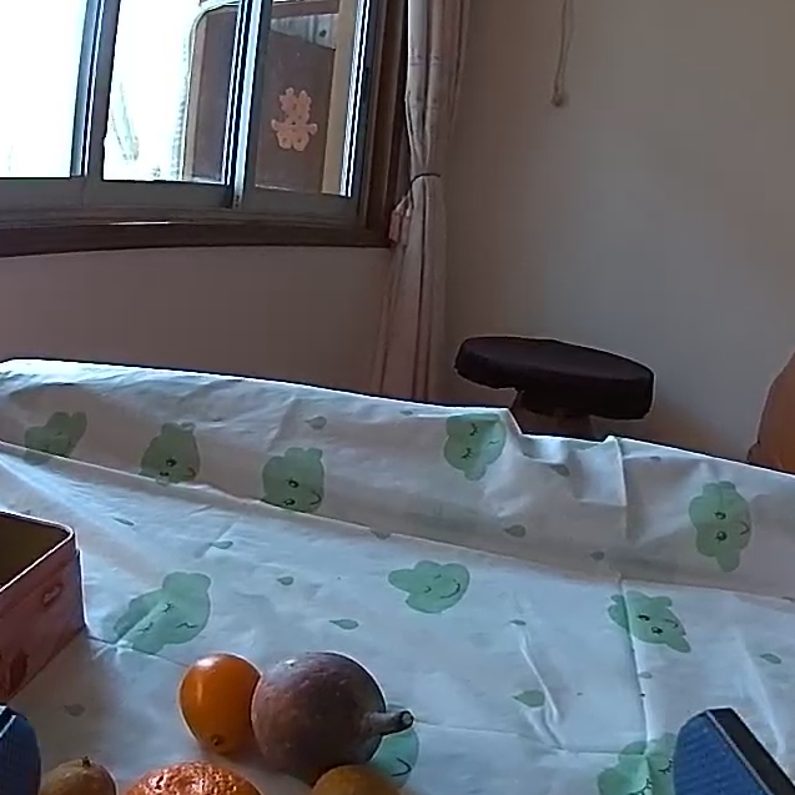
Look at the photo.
Input: Which direction, right or left, would you tug the smaller orange seen at (217,693) to get it farther from the middle of the image?
Output: left
Input: After a pan to centre the smaller orange seen at (217,693) that goes twice as far as needed, on which side of centre does the smaller orange seen at (217,693) end up, right or left?
Output: right
